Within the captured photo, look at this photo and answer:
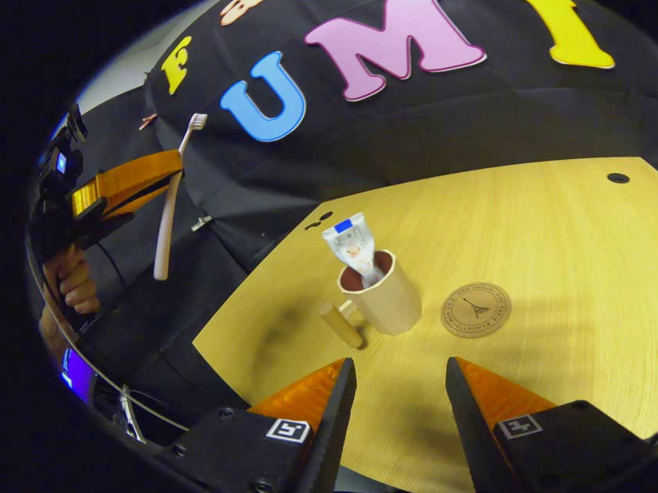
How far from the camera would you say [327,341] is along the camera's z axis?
1.132 feet

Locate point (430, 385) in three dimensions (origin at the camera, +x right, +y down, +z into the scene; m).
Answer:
(0.093, 0.162, 0.202)

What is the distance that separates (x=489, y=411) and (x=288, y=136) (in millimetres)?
844

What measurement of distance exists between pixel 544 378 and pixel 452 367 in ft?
0.435

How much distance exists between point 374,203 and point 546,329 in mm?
574

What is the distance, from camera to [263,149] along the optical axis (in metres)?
0.820

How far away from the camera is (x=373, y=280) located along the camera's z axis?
276 mm

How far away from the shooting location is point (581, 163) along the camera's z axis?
1.048ft

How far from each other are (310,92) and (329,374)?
728 mm

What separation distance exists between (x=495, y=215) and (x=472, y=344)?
284 millimetres

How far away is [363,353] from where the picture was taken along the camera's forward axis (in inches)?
11.44

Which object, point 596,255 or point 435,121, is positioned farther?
point 435,121

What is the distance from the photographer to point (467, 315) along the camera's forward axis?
24.6cm

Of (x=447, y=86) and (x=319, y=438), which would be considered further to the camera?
(x=447, y=86)

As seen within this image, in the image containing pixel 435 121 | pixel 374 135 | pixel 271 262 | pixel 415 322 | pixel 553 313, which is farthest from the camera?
pixel 271 262

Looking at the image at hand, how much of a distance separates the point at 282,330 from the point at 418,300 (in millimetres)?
258

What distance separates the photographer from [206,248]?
106.6 centimetres

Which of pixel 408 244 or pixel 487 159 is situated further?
pixel 487 159

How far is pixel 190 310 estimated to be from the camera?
104.0 centimetres

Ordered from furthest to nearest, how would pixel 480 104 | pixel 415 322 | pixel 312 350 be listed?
pixel 480 104
pixel 312 350
pixel 415 322

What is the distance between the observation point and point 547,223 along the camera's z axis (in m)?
0.276

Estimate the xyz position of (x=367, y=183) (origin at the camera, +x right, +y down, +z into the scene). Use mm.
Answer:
(115, -227, 766)

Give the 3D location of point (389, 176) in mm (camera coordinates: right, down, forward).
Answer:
(172, -240, 707)
